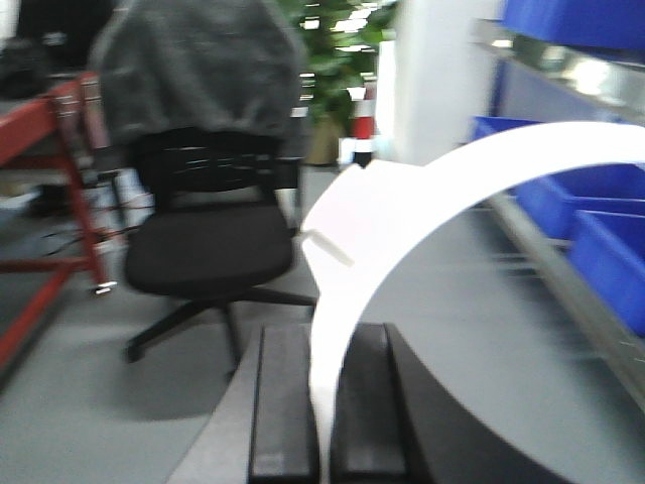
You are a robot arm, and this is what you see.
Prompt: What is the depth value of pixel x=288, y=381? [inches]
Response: 3.4 in

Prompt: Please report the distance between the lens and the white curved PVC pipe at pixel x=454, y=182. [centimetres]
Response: 9.4 cm

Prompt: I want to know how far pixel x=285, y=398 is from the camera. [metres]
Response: 0.082 m

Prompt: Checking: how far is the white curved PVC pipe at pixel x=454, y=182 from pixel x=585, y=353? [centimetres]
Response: 170.5 cm

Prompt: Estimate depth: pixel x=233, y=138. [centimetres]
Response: 157.3 cm

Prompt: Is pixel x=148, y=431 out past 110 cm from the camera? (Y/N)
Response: Y

